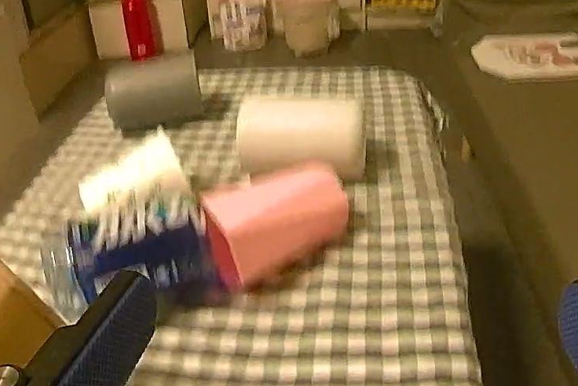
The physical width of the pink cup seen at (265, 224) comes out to 6 cm.
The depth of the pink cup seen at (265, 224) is 29 cm.
